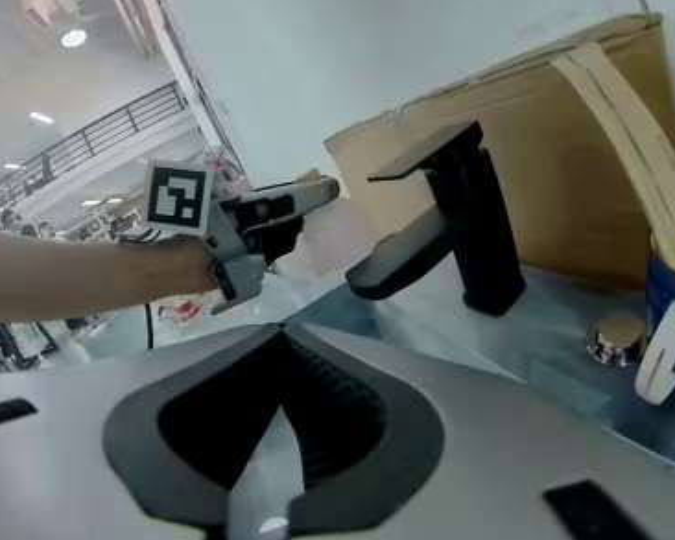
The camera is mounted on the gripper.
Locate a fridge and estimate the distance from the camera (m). fridge not found
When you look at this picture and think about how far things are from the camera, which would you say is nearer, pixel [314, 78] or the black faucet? the black faucet
